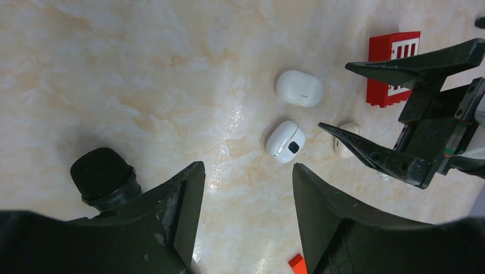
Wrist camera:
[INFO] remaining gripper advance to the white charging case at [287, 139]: 12 cm
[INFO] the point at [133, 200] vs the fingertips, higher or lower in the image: lower
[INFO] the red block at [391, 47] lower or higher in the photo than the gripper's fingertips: higher
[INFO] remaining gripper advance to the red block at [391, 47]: 22 cm
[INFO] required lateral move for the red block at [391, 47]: right
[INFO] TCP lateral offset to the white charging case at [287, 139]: right 5 cm
